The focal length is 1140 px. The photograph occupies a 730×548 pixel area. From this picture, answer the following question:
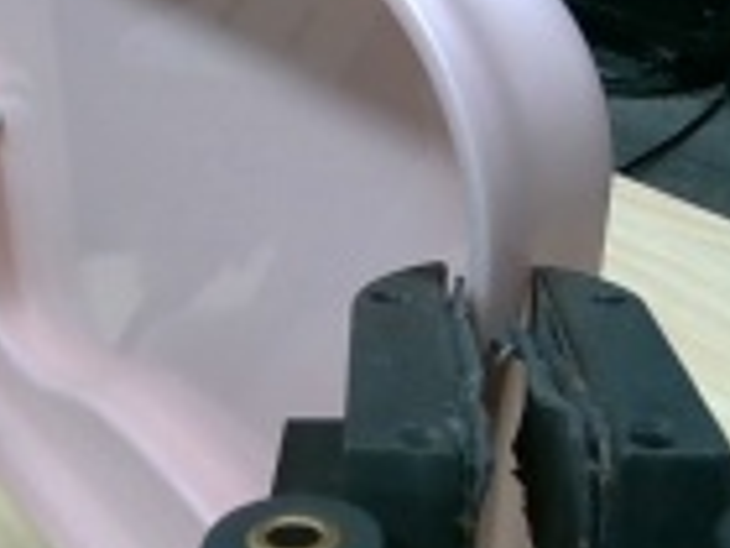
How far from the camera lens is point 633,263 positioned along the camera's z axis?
1.637ft

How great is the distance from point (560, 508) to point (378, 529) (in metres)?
0.018

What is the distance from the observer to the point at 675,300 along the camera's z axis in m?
0.477

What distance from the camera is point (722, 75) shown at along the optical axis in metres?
1.750

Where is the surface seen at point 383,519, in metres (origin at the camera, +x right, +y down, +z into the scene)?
(0.001, 0.017, 0.077)

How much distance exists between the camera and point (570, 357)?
0.299 feet

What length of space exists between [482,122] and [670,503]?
4.4 cm

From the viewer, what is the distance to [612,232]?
0.519 m

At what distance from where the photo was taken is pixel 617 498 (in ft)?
0.247

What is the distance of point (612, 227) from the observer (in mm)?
521

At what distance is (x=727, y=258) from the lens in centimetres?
49.3

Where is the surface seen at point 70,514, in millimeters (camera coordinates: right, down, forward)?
(-69, 57, 269)

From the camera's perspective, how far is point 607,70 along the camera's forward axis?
1780 mm

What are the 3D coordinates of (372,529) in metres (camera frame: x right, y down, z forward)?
(0.001, 0.016, 0.071)
